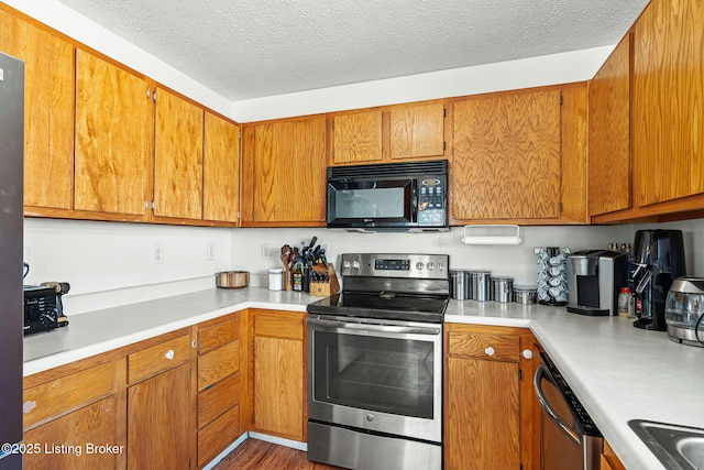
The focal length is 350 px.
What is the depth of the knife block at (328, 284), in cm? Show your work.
Edge pixels: (320, 263), (320, 296)
Real size ≈ 22.9 cm
Apparent size = 296 - 263 = 33 px
Depth = focal length · real size / apparent size = 350 · 22.9 / 33 = 242.9 cm
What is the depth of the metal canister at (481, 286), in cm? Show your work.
Edge pixels: (481, 270), (481, 301)
Real size ≈ 19.0 cm
Apparent size = 301 - 270 = 31 px
Depth = focal length · real size / apparent size = 350 · 19.0 / 31 = 214.5 cm
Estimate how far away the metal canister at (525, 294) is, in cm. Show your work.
Edge pixels: (513, 294), (537, 294)
Real size ≈ 13.9 cm
Apparent size = 537 - 513 = 24 px
Depth = focal length · real size / apparent size = 350 · 13.9 / 24 = 202.7 cm
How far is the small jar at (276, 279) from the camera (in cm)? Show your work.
Edge pixels: (275, 268), (275, 291)
Real size ≈ 16.2 cm
Apparent size = 291 - 268 = 23 px
Depth = focal length · real size / apparent size = 350 · 16.2 / 23 = 246.5 cm
